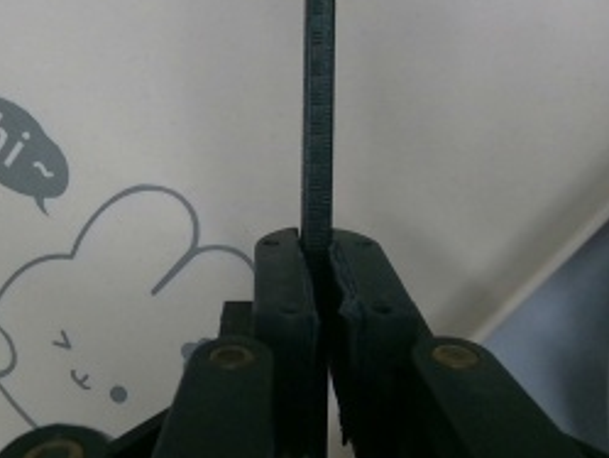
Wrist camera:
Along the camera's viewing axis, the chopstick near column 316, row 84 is 9 centimetres out.
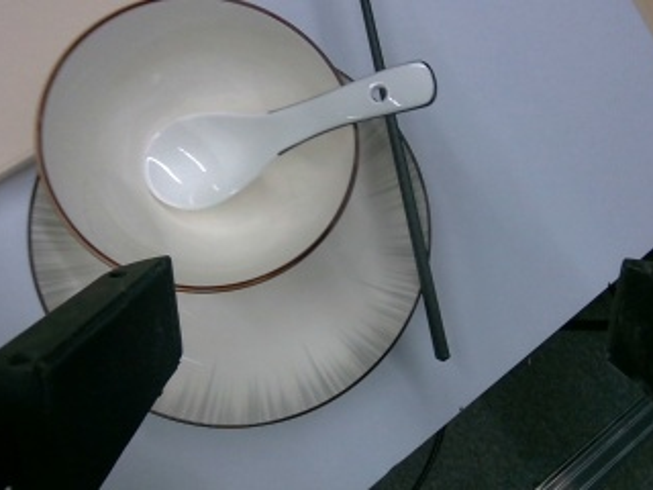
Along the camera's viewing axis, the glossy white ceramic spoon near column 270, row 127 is 19 centimetres out.
